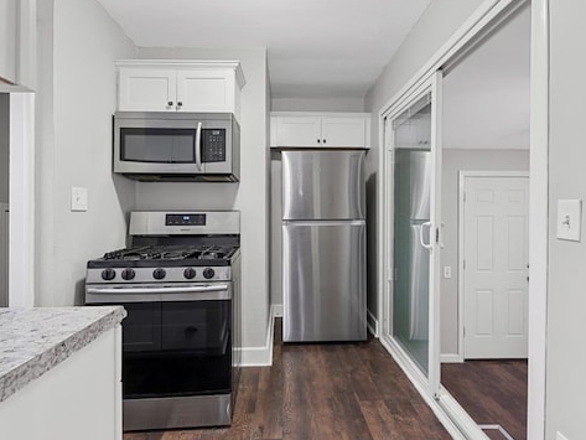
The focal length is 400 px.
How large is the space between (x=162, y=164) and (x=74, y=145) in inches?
25.5

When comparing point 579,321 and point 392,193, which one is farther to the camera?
point 392,193

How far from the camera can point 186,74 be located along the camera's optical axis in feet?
9.29

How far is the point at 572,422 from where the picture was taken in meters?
1.22

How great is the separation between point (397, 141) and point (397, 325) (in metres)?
1.55

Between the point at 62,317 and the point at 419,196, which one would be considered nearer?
the point at 62,317

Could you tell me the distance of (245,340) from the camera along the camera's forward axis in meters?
3.18

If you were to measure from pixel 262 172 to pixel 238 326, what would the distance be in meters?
1.20

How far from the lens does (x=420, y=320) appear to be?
2.73 m

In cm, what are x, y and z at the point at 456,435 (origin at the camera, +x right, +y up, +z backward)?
(85, -112, -210)

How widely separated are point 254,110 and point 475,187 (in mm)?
2667

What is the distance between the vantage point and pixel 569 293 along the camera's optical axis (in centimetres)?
123

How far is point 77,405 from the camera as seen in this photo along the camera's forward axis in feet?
2.86

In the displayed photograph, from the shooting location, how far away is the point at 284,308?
12.1 feet

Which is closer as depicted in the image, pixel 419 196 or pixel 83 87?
pixel 83 87

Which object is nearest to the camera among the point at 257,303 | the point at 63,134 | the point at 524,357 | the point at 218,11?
the point at 63,134

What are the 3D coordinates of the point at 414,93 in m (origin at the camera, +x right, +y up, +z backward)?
(0.86, 0.89, -2.79)

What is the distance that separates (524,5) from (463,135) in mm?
2695

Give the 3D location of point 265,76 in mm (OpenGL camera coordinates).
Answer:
(-221, 1173, -3246)

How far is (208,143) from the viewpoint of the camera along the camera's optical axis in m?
2.78

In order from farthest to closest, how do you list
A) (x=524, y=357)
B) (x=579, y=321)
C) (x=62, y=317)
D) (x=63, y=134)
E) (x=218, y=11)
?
(x=524, y=357)
(x=218, y=11)
(x=63, y=134)
(x=579, y=321)
(x=62, y=317)

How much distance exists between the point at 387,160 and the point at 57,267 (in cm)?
268

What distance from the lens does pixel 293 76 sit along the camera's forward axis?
3863 mm
